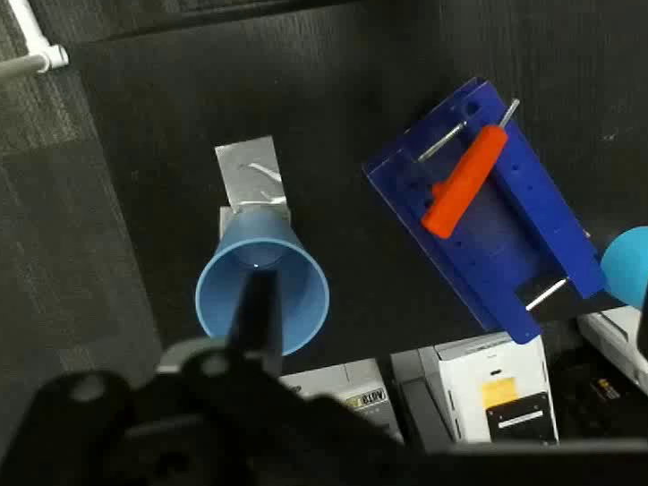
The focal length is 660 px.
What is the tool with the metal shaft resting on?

A blue tray-like metal piece

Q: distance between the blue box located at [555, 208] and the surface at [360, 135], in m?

0.176m

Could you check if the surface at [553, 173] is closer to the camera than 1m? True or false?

true

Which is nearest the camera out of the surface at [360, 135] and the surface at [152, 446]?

the surface at [152, 446]

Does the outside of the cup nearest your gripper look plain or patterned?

Plain

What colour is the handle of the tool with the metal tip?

The handle is orange-red.

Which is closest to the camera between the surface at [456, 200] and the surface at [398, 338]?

the surface at [456, 200]

